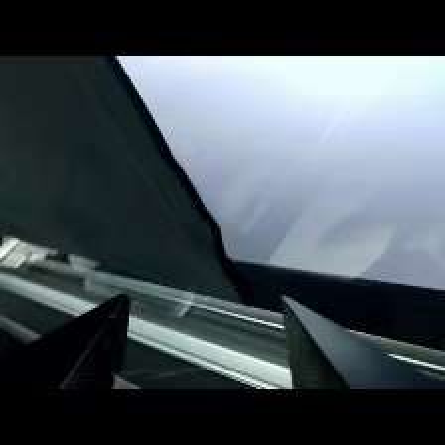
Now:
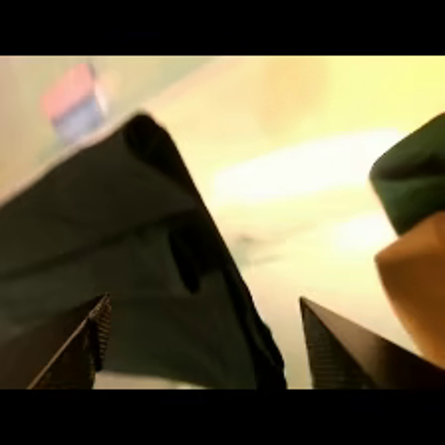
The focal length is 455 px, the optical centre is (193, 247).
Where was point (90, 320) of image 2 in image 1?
on the gripper
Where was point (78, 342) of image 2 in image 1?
on the gripper
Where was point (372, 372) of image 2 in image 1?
on the gripper
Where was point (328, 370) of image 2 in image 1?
on the gripper
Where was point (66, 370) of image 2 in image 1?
on the gripper
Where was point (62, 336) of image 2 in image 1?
on the gripper
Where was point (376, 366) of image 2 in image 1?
on the gripper
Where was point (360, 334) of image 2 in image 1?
on the gripper
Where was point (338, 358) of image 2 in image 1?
on the gripper
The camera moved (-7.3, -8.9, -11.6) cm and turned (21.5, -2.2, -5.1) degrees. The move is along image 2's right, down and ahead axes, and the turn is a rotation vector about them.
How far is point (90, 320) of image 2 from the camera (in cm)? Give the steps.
Same point in image 1: it moves with the camera, so can't triangulate
Depth by eye ~ 17.0 cm
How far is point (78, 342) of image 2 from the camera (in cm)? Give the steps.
Same point in image 1: it moves with the camera, so can't triangulate
Depth by eye ~ 15.9 cm
